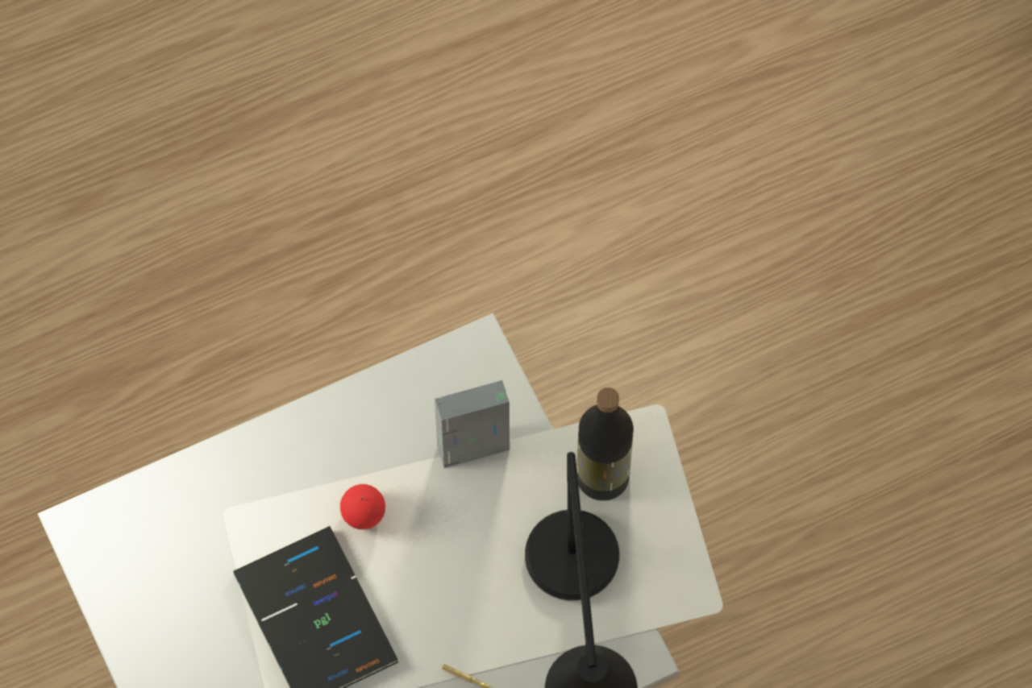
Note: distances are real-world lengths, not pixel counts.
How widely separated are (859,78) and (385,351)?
38.20 inches

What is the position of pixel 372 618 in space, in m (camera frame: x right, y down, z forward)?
(-0.200, 0.384, 4.848)

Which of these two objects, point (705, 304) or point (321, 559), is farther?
point (705, 304)

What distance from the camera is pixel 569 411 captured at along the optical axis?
5824 mm

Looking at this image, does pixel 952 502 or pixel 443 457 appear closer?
pixel 443 457

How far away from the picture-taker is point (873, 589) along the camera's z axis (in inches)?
224.54

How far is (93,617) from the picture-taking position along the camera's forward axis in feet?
15.962

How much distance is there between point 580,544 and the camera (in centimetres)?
461.0

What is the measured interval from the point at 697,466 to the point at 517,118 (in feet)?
2.340

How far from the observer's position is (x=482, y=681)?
15.843 ft

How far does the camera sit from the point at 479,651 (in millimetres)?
4845

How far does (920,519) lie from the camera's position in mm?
5750

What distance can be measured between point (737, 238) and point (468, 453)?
45.96 inches

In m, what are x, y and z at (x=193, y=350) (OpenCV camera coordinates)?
(-0.545, 0.012, 5.867)

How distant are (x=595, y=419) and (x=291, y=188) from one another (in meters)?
1.402

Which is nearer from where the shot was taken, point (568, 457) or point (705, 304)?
point (568, 457)

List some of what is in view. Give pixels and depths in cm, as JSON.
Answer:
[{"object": "box", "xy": [472, 424], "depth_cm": 482.4}, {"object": "book", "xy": [315, 614], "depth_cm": 485.0}]

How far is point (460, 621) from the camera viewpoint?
191.41 inches
